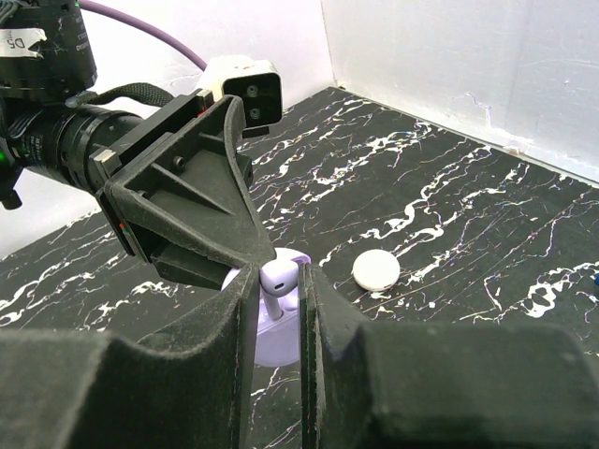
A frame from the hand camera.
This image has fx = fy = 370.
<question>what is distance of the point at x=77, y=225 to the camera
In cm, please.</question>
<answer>Roughly 61.0 centimetres.</answer>
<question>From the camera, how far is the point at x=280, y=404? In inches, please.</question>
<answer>12.9 inches or so.</answer>
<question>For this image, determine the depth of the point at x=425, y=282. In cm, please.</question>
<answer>38.4 centimetres from the camera.</answer>
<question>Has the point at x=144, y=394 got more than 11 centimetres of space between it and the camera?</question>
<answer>no</answer>
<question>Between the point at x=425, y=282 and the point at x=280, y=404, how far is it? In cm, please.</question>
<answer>About 18.8 centimetres, straight-line.</answer>
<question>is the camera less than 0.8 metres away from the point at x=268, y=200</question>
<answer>yes</answer>
